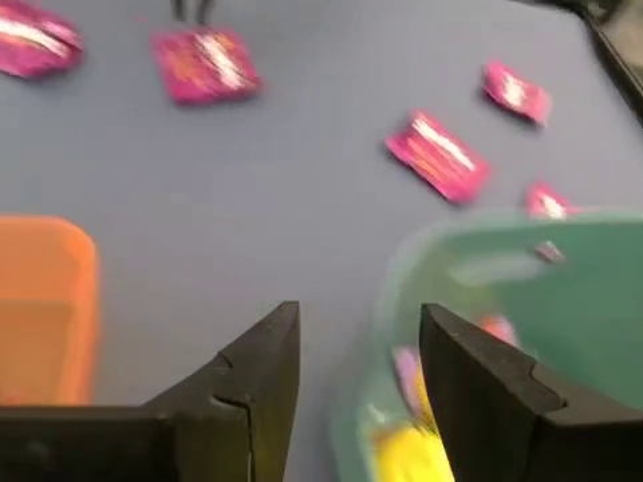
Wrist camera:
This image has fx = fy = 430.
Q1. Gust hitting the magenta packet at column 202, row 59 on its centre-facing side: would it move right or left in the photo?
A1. Left

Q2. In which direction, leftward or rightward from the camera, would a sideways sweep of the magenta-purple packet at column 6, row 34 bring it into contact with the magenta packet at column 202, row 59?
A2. Rightward

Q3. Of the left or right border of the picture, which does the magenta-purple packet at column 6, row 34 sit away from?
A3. Right

